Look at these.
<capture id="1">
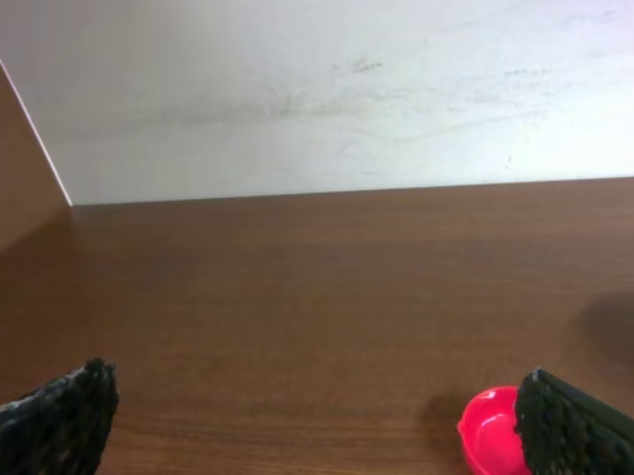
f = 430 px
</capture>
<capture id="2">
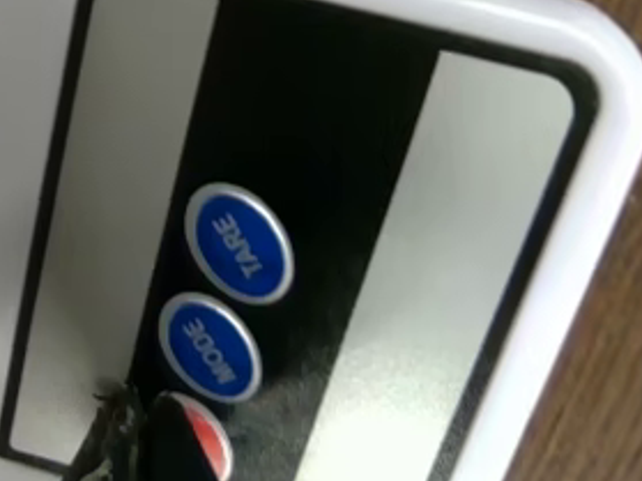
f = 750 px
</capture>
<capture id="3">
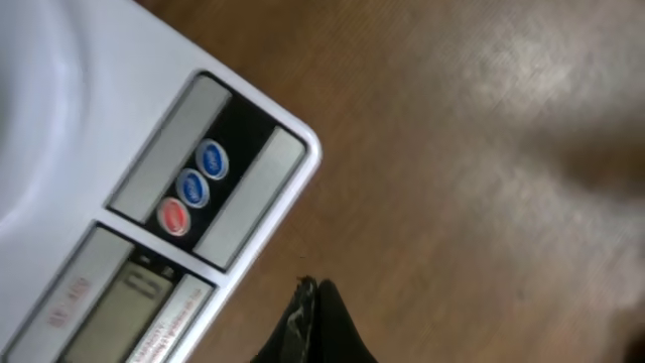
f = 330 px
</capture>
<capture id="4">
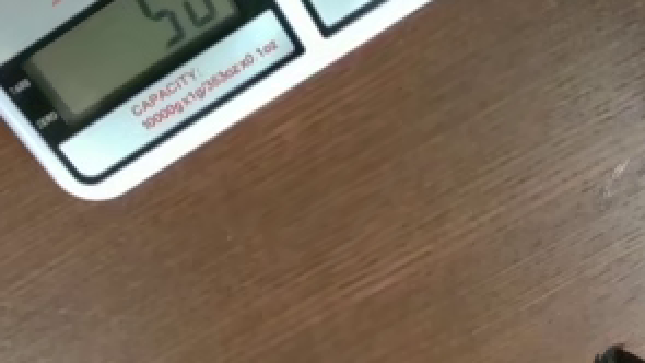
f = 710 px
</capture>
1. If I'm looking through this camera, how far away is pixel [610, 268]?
Depth: 9.0 inches.
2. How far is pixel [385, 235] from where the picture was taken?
8.5 inches.
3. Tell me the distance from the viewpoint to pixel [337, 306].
It's about 8.7 inches away.
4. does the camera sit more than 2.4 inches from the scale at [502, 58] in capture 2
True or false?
true
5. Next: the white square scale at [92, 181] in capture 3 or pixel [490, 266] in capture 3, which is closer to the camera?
The white square scale at [92, 181] in capture 3, by the look of it.
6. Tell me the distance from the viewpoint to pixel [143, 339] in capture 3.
Close to 5.5 inches.
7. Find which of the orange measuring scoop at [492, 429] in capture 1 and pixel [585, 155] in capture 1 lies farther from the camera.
The farther one is pixel [585, 155] in capture 1.
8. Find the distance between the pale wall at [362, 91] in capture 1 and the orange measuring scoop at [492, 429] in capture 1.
The distance is about 17.2 inches.
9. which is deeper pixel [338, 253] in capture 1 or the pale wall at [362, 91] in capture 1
The pale wall at [362, 91] in capture 1, I'd say.
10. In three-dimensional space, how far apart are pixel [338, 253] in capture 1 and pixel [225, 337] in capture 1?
Straight line: 6.3 inches.
